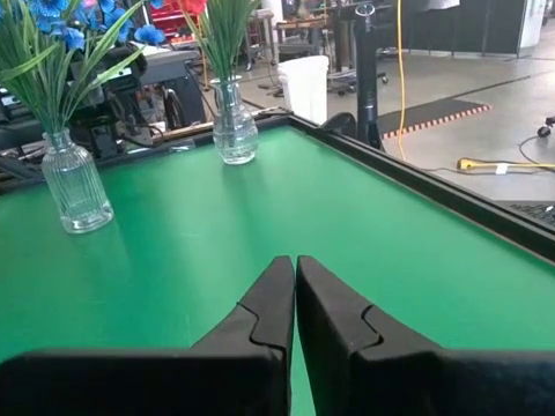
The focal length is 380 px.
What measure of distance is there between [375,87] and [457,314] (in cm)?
258.6

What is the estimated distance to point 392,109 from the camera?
12.286 feet

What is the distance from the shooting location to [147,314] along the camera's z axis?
325 millimetres

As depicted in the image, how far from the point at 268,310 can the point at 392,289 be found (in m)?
0.279

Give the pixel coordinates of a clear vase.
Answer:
[232, 131]

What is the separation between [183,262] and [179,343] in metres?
0.112

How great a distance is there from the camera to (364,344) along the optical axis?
0.060 metres

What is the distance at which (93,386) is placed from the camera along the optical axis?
0.109ft

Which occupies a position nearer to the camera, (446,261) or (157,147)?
(446,261)

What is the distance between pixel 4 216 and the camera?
54.2cm

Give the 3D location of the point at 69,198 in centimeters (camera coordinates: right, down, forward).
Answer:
(-26.6, -1.3, 46.1)

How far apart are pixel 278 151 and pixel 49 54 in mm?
372

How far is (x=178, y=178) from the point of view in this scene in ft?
1.970

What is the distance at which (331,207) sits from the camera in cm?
46.6

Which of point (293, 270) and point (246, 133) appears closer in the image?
point (293, 270)

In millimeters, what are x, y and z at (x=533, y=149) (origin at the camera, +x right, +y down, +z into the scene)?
(1730, -395, 2582)

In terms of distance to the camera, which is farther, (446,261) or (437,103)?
(437,103)

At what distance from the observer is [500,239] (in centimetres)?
37.3
